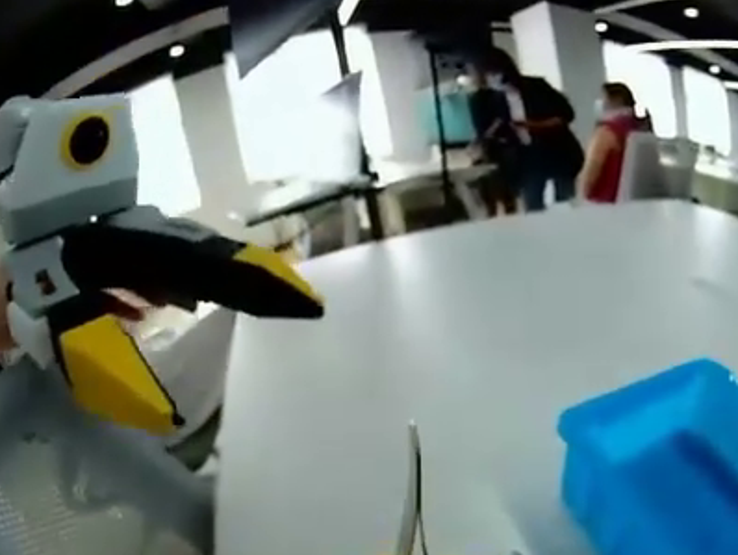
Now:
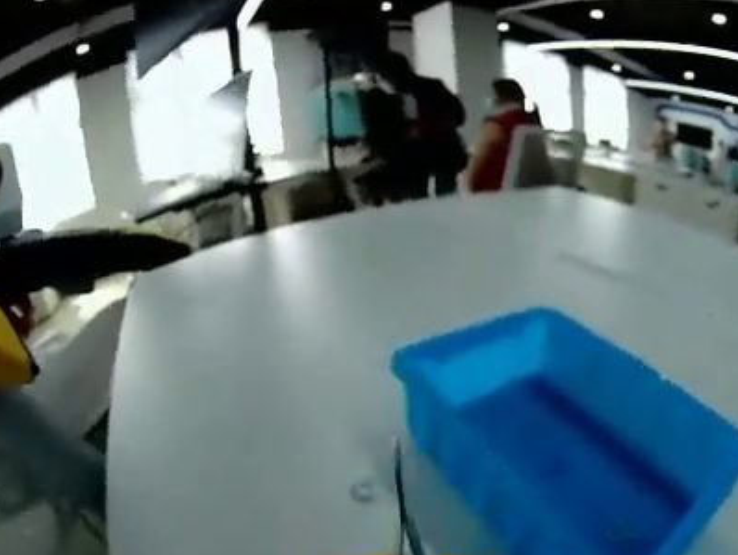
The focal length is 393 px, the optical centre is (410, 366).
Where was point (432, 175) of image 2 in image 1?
[549, 182]
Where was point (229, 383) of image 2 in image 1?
[355, 416]
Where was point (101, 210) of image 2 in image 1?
[207, 210]
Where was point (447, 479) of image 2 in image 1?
[600, 554]
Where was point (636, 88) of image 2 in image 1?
[735, 90]
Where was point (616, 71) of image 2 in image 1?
[715, 72]
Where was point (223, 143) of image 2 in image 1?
[336, 145]
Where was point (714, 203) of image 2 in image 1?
out of view
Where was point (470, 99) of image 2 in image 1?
[577, 100]
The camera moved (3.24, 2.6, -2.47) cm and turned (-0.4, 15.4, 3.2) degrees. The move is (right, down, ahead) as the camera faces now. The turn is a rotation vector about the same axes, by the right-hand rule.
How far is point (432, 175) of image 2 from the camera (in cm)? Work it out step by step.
In image 1: (549, 182)
Lens distortion: too large to triangulate
Estimated depth: about 202.5 cm
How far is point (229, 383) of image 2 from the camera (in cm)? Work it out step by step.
In image 1: (355, 416)
Lens distortion: too large to triangulate
Estimated depth: about 29.5 cm
